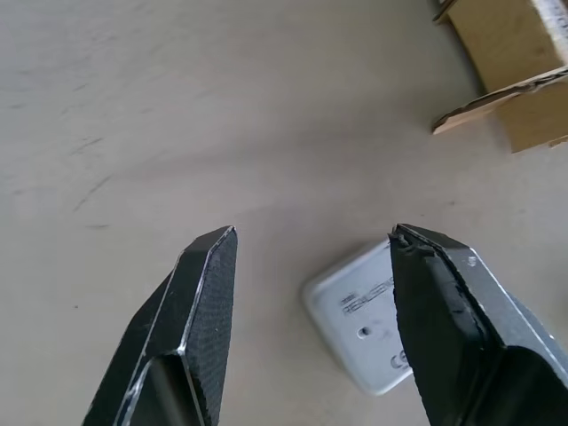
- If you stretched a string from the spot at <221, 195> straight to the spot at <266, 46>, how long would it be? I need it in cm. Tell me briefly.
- distance from the spot at <221, 195> to the spot at <266, 46> is roughly 6.8 centimeters
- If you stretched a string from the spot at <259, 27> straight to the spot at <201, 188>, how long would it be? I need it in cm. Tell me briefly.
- distance from the spot at <259, 27> to the spot at <201, 188> is roughly 7.5 centimeters
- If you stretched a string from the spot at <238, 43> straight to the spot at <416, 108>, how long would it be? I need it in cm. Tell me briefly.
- distance from the spot at <238, 43> to the spot at <416, 108> is roughly 8.3 centimeters
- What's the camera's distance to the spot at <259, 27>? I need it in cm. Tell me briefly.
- The spot at <259, 27> is at a depth of 15.0 centimeters.
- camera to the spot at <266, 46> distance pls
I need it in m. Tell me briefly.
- Measured from the camera, the spot at <266, 46> is 0.150 meters away.
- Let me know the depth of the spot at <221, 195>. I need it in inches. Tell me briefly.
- The spot at <221, 195> sits 5.5 inches from the camera.
